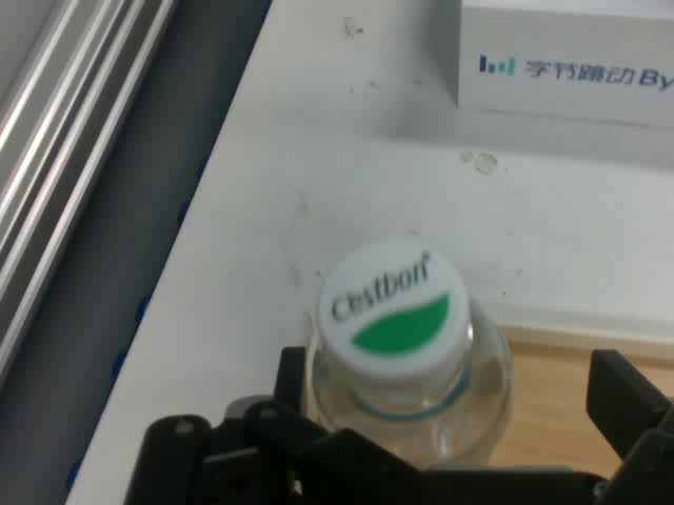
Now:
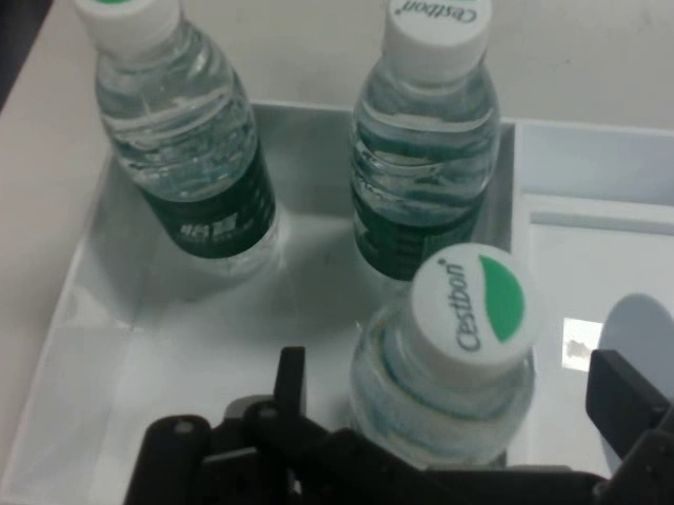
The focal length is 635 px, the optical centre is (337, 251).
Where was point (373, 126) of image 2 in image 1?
out of view
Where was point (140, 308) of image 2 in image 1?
out of view
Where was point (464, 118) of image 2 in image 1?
out of view
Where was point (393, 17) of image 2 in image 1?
out of view
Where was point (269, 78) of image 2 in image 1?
out of view
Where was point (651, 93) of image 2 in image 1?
out of view
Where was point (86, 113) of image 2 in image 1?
out of view
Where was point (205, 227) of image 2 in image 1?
out of view
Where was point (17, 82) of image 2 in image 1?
out of view
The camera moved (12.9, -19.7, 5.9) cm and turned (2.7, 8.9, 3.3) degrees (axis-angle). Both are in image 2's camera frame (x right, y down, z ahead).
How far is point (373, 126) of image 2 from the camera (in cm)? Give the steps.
Match in image 1: out of view, so can't triangulate
Estimated depth: about 23.1 cm
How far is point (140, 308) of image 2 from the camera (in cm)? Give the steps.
Match in image 1: out of view, so can't triangulate
Estimated depth: about 35.7 cm
